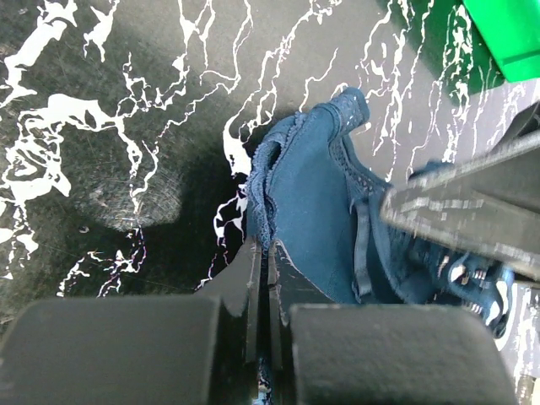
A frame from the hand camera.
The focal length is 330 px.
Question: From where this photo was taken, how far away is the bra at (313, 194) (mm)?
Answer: It's 173mm away.

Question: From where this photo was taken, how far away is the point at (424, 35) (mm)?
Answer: It's 304mm away.

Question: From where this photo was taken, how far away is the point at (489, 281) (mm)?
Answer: It's 161mm away.

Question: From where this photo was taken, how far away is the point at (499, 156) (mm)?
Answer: It's 129mm away.

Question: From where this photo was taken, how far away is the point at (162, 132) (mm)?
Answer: It's 162mm away.

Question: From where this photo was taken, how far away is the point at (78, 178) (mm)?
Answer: It's 140mm away.

